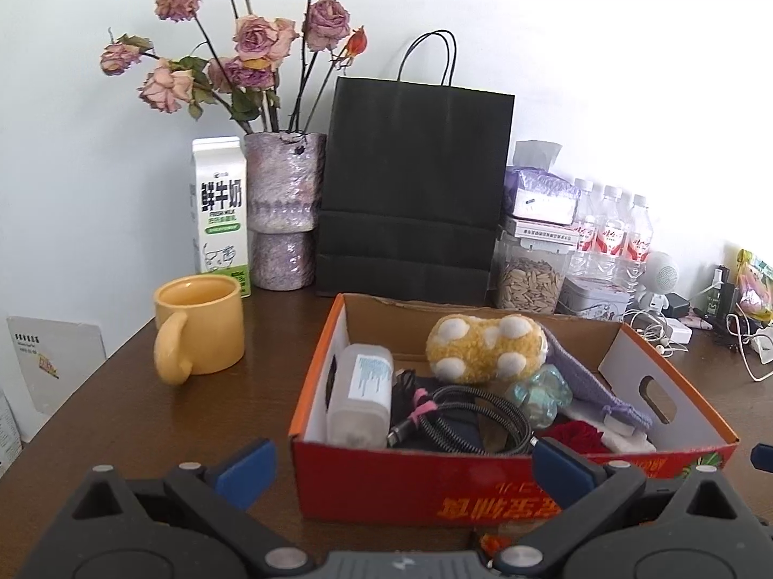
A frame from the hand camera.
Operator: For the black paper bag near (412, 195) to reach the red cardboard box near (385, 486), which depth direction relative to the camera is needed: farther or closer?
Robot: Closer.
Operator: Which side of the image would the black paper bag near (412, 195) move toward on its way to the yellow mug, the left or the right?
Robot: Left.
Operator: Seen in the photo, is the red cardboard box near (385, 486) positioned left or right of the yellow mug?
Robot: Right.
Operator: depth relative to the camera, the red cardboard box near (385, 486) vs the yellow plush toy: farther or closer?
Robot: Closer.
